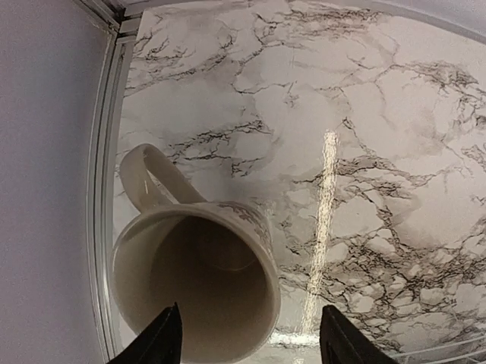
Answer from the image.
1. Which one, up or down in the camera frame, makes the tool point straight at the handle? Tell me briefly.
Move up in the image.
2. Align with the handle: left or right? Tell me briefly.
Should be left.
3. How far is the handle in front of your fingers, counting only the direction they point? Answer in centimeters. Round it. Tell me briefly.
7 centimetres.
